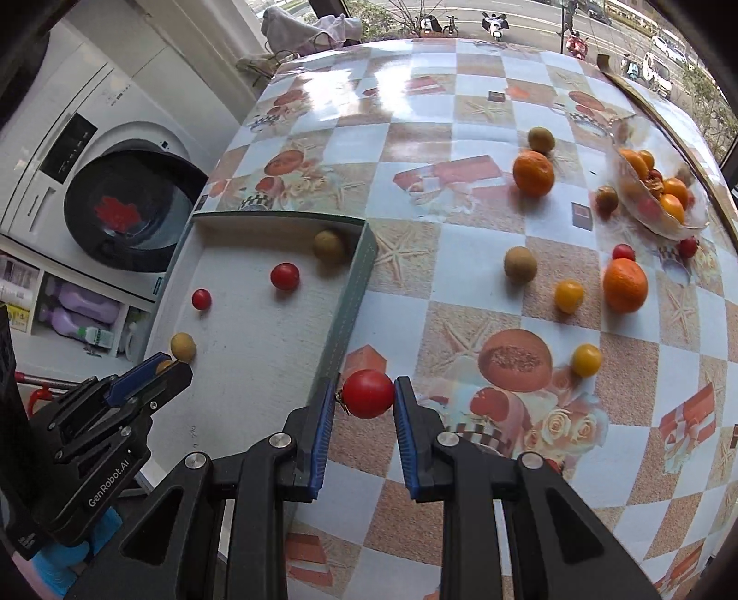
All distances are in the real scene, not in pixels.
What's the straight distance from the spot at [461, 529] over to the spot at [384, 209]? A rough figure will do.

9 in

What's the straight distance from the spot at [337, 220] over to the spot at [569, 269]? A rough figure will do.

7 in

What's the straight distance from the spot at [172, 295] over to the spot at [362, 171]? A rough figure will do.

9 in

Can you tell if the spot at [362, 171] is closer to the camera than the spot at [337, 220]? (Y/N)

N

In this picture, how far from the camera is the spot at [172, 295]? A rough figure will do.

10 in

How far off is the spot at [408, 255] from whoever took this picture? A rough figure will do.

8 in

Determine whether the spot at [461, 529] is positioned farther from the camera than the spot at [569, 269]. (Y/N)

N

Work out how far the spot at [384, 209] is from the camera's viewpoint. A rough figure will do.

9 in

